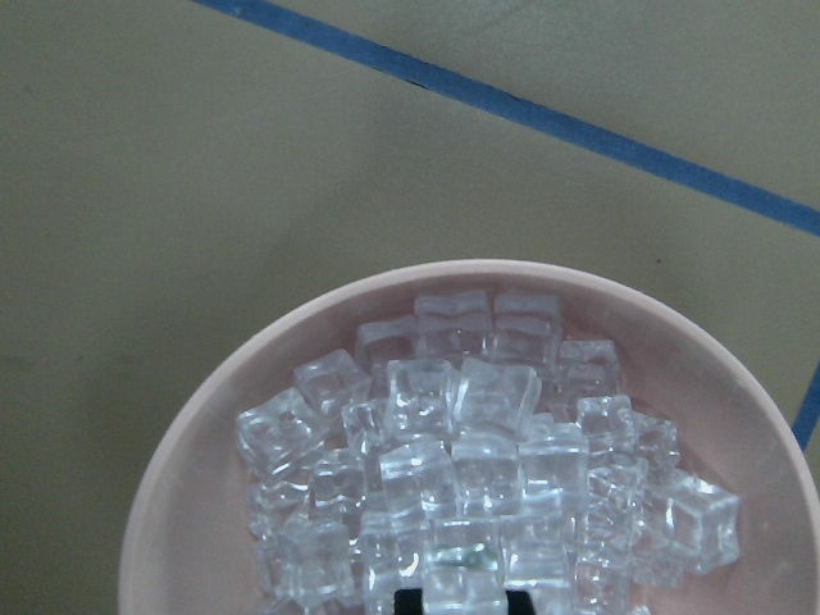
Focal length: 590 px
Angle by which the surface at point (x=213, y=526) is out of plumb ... 18 degrees
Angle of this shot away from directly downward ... 7 degrees
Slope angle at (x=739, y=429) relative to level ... 78 degrees
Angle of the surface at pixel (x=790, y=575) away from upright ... 14 degrees
